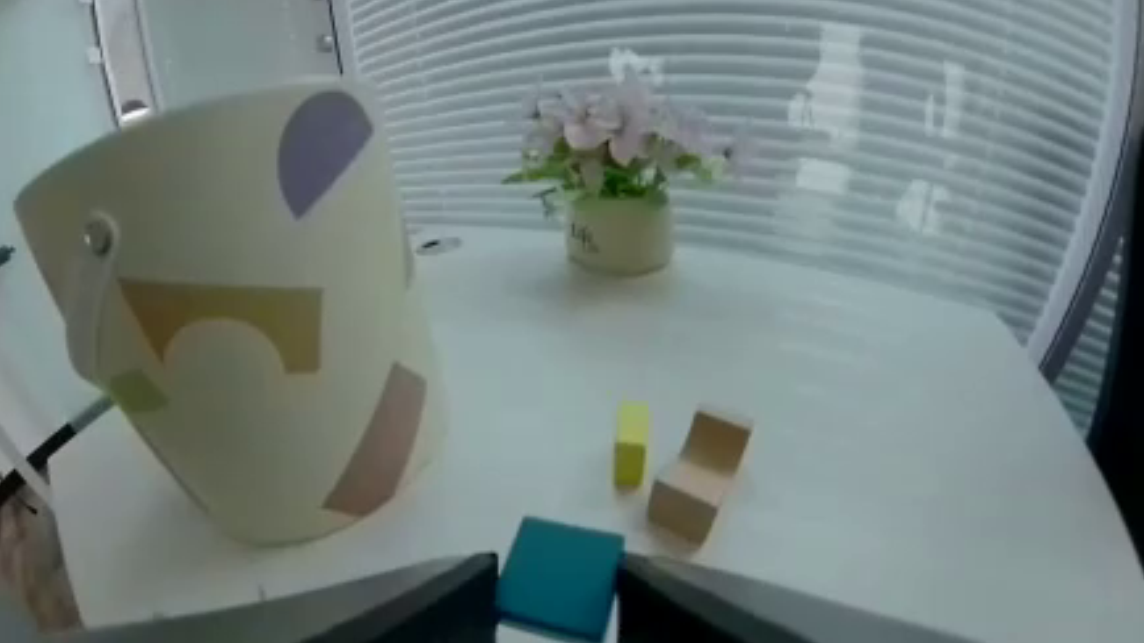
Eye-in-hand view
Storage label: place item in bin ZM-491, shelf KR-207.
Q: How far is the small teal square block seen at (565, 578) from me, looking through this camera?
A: 106 millimeters.
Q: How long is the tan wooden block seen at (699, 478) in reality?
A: 62 millimeters.
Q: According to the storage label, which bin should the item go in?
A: The item should go in bin ZM-491.
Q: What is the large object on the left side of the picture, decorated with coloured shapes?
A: A cream-coloured bucket
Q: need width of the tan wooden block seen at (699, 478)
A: 28 millimeters.
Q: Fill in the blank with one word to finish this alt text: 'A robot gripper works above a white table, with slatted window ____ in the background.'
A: Blinds
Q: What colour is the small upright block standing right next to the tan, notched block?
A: Yellow
